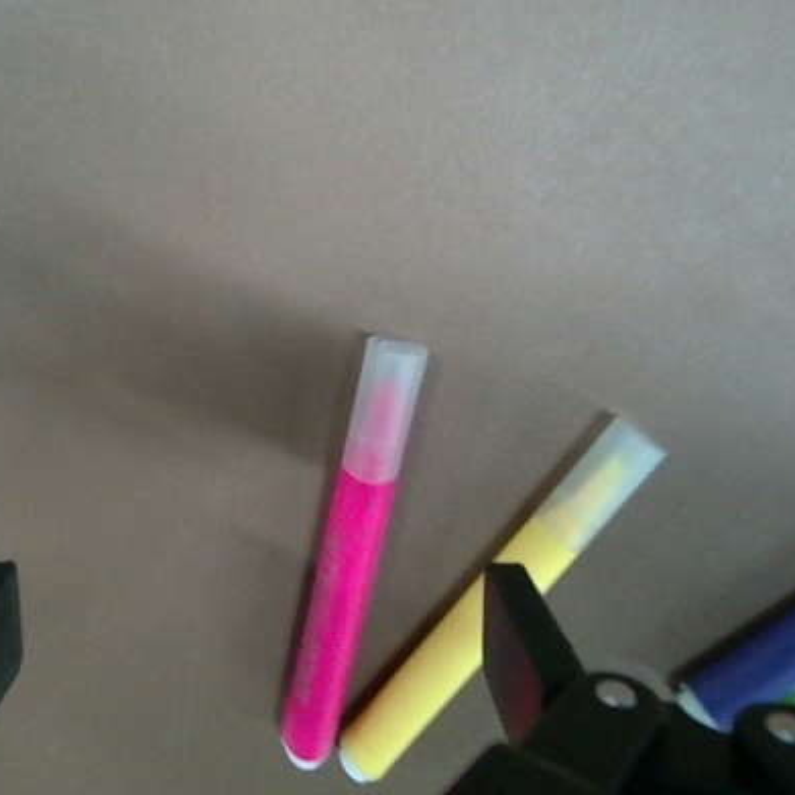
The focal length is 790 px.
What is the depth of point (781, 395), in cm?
20.4
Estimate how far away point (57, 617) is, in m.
0.228
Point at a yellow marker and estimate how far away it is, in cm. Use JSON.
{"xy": [442, 669], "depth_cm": 21.9}
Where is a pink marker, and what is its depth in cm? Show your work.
Position in the image: (350, 594)
Edges: (320, 547), (379, 561)
Size in the image = sqrt((379 - 320)**2 + (561 - 547)**2) = 61 px
Physical size ~ 1.6 cm
Depth = focal length * physical size / size in the image = 790 * 1.6 / 61 = 20.7 cm
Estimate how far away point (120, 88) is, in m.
0.184
